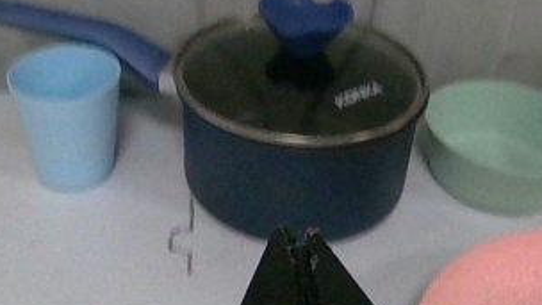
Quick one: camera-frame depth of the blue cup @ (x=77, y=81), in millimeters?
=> 517 mm
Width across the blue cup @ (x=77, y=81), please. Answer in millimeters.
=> 63 mm
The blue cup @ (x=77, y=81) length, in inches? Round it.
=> 4 in
